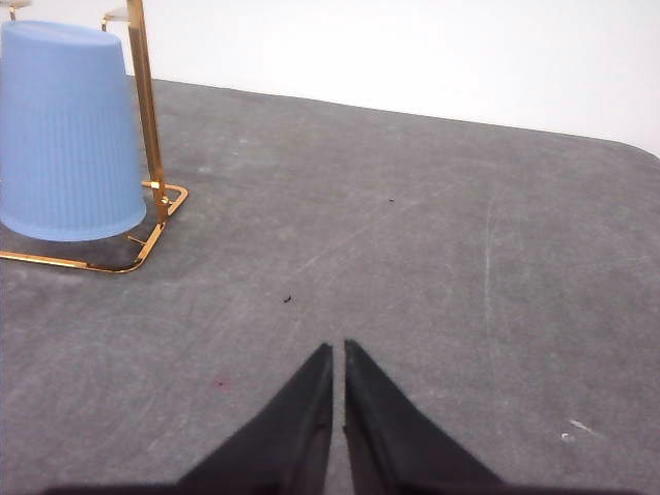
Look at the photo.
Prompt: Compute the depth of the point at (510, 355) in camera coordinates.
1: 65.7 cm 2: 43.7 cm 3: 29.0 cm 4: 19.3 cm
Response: 3

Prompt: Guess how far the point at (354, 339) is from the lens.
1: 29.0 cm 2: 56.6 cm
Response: 1

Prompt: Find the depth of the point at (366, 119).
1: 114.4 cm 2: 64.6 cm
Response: 2

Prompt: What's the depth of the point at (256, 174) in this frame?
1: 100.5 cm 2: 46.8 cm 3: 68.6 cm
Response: 2

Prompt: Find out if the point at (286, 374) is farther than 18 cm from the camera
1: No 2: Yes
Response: 2

